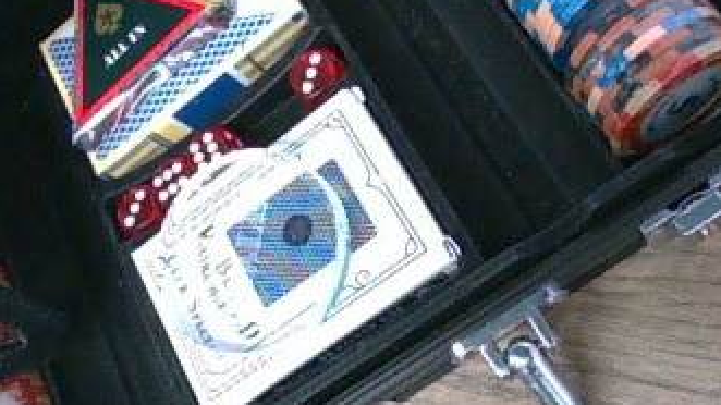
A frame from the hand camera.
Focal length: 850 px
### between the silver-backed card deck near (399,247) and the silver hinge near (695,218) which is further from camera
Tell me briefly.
The more distant is the silver-backed card deck.

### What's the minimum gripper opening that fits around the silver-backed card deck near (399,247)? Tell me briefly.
Around 88 mm, I'd say.

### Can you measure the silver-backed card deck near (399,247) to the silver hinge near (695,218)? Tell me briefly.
77 mm

